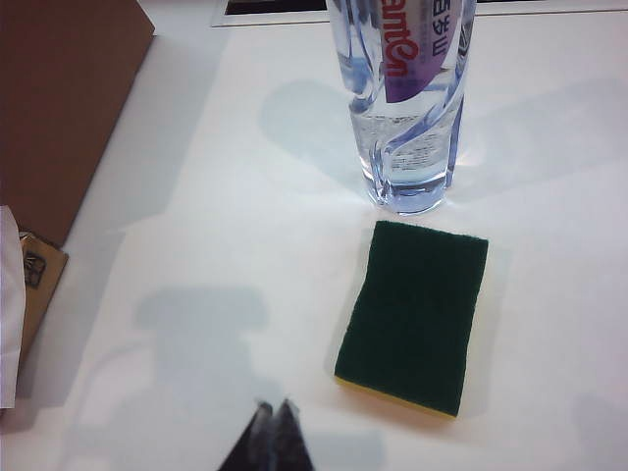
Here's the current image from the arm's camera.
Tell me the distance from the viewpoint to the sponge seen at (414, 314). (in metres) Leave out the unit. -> 0.257
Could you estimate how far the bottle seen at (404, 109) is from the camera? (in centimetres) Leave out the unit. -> 20.9
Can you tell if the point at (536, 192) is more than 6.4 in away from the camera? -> yes
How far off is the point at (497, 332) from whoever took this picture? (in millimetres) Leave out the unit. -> 269
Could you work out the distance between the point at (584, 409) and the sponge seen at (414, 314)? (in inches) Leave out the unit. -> 4.1
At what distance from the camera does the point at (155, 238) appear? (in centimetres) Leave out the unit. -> 34.5
